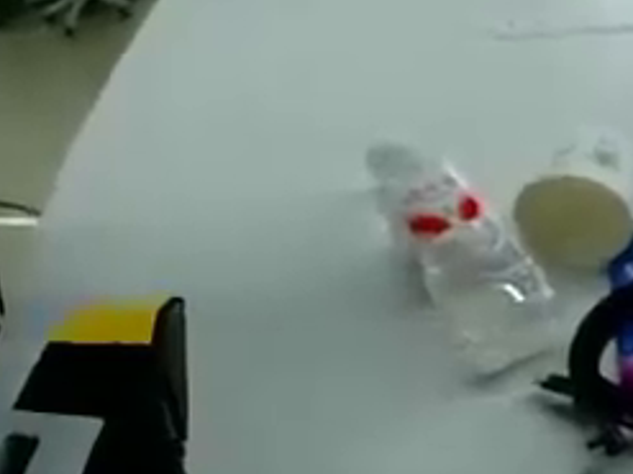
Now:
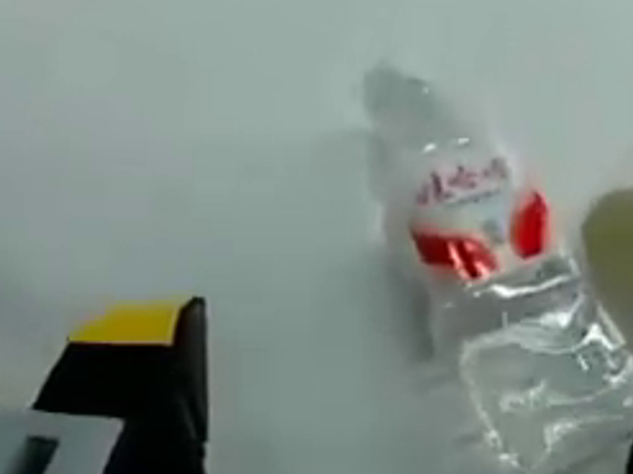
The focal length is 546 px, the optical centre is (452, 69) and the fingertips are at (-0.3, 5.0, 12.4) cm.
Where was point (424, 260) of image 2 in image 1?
[413, 235]
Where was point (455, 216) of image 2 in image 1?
[427, 206]
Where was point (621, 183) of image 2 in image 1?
[528, 181]
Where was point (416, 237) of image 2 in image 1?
[407, 223]
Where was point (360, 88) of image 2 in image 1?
[363, 159]
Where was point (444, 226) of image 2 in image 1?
[421, 212]
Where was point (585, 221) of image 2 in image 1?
[514, 209]
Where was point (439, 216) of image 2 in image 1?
[418, 208]
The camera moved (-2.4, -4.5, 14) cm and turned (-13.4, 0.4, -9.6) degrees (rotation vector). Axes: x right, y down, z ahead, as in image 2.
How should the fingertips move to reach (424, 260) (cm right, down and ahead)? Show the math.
Match in image 1: (413, 235)
Lens distortion: small
Without the rotation = (413, 235) rotated by (13.4, -0.4, 9.6) degrees = (395, 94)
Parallax in y = 94 - 260 = -166 px
Pixels from centre = 94 - 69 = 25 px
Depth = (focal length × move down - pixels from centre × move ahead) / parallax = (546 × (-4.5) - 25 × 14) / (-166) = (-2457 - 350) / (-166) = -2807 / (-166) = 16.9 cm
Right of the camera ≈ -0.9 cm
Down from the camera ≈ 6.2 cm
Offset = (right, down, depth) - fingertips = (-0.9, 6.2, 16.9) - (-0.3, 5.0, 12.4) = (-0.6, 1.2, 4.5) cm
Between the fingers? no
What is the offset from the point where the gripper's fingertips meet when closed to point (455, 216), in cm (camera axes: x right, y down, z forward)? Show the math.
Match in image 1: (427, 206)
Lens distortion: small
Without the rotation = (427, 206) rotated by (13.4, -0.4, 9.6) degrees = (413, 70)
Parallax in y = 70 - 216 = -146 px
Pixels from centre = 70 - 69 = 1 px
Depth = (focal length × move down - pixels from centre × move ahead) / parallax = (546 × (-4.5) - 1 × 14) / (-146) = (-2457 - 14) / (-146) = -2471 / (-146) = 16.9 cm
Right of the camera ≈ 0.1 cm
Down from the camera ≈ 4.7 cm
Offset = (right, down, depth) - fingertips = (0.1, 4.7, 16.9) - (-0.3, 5.0, 12.4) = (0.4, -0.3, 4.5) cm
Between the fingers? no
